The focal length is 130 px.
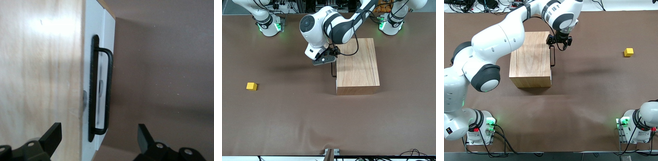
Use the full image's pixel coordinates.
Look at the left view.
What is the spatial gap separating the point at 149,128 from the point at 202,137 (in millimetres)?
142

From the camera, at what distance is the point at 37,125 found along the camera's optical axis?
0.732 ft

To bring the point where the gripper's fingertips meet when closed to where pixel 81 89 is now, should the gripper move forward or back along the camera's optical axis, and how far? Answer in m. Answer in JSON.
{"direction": "forward", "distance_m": 0.025}

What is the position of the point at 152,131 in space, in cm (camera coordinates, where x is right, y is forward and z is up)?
(13.7, 39.3, -14.9)

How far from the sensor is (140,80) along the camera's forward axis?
371 millimetres

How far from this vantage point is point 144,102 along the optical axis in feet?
1.25

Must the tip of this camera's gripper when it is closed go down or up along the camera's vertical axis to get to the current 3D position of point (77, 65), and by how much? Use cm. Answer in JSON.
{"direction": "up", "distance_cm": 8.5}

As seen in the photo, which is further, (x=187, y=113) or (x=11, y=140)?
(x=187, y=113)

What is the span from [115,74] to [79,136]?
0.722 feet

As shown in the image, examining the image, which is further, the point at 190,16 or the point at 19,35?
the point at 190,16

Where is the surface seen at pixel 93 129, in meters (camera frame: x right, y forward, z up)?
(-0.028, 0.244, -0.089)

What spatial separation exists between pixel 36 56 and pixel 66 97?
7.6 cm

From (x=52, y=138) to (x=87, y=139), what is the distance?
0.405ft

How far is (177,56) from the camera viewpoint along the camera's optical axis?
0.33 metres

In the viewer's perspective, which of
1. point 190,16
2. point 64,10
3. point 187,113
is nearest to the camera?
point 64,10

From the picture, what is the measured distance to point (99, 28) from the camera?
0.23 meters

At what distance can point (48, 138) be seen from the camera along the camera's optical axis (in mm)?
117

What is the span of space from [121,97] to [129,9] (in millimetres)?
245

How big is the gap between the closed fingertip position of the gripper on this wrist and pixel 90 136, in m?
0.09

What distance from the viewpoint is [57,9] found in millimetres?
168

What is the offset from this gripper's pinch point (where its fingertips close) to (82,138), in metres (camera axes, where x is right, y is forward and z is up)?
(-0.032, 0.048, -0.031)

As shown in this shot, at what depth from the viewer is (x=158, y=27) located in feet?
1.09

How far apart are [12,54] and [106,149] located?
0.40m

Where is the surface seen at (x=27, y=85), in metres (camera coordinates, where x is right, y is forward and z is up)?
(-0.131, 0.209, -0.006)

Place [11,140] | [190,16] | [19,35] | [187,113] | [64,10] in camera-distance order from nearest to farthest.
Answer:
1. [64,10]
2. [19,35]
3. [11,140]
4. [190,16]
5. [187,113]

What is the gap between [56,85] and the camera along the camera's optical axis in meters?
0.20

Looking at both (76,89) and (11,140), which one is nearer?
(76,89)
